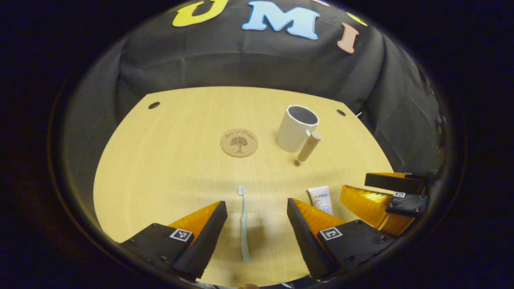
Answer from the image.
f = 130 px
the round cork coaster width across	9 cm.
the round cork coaster-the white cup closer to camera	The white cup.
Euclidean the white cup @ <291, 125>–the toothpaste @ <320, 194>	18 cm.
